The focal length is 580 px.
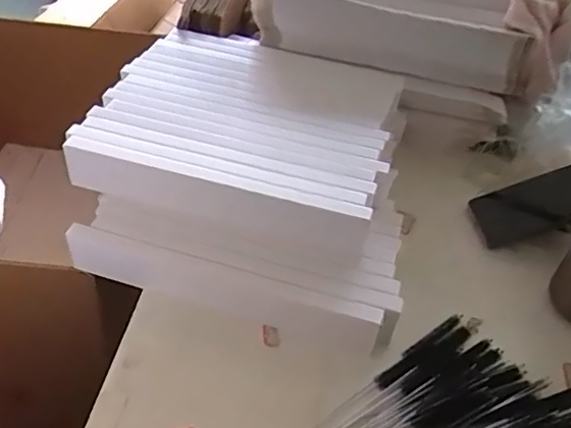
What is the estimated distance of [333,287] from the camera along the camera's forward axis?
529mm

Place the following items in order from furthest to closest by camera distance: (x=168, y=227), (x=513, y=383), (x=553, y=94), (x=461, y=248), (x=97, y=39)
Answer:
(x=97, y=39) → (x=553, y=94) → (x=461, y=248) → (x=168, y=227) → (x=513, y=383)

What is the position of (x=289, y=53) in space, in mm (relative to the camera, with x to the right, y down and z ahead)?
(5, -211, 758)

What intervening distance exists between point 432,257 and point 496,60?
26.0 cm

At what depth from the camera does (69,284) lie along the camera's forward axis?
0.83 m

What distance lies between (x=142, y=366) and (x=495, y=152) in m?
0.51

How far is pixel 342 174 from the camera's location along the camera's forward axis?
56.2 centimetres

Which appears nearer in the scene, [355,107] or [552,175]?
[552,175]

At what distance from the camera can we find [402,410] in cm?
47.7

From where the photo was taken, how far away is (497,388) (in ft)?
1.65

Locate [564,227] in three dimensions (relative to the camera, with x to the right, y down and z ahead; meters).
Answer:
(0.300, 0.015, 0.619)

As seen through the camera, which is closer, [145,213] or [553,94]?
[145,213]

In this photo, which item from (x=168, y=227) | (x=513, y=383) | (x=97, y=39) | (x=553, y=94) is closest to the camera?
(x=513, y=383)

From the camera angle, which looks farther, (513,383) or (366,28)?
(366,28)

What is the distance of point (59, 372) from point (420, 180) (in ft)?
1.97

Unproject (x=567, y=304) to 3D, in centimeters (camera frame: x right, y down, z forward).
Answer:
(28.3, 9.1, 57.7)

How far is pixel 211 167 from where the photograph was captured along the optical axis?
56.4 centimetres

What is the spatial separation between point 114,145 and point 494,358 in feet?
1.36

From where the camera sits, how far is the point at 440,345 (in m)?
0.53

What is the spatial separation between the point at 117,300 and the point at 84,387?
6.24 inches

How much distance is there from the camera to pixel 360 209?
528 mm

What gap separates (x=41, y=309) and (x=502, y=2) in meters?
0.77

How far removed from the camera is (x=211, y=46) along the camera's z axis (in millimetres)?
732
